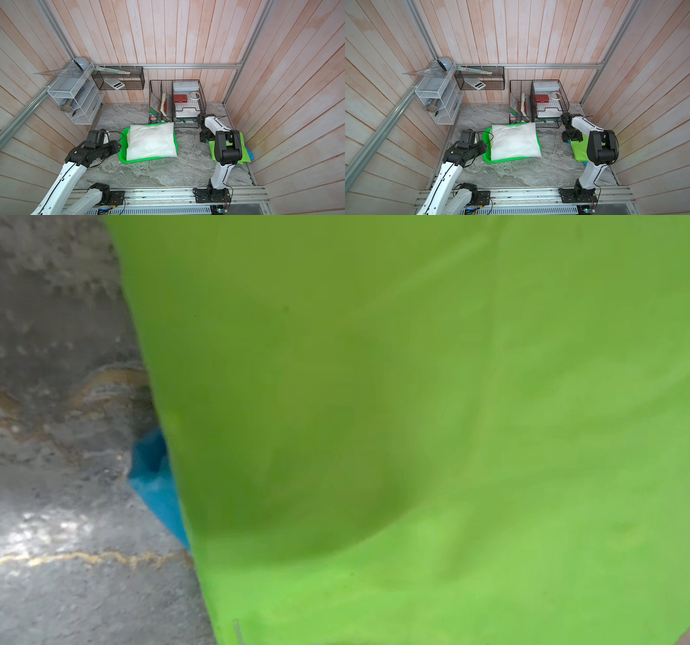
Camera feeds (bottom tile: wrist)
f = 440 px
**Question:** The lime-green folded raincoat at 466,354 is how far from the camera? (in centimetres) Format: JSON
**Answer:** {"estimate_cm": 9.1}

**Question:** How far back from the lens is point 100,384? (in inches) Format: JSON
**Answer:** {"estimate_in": 4.0}

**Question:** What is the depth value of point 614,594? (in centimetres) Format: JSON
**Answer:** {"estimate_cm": 17.0}

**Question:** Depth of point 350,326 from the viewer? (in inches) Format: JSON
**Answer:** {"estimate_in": 3.2}

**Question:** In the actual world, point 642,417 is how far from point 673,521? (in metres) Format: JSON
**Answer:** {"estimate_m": 0.061}

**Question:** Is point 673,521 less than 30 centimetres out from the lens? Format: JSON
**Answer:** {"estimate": true}

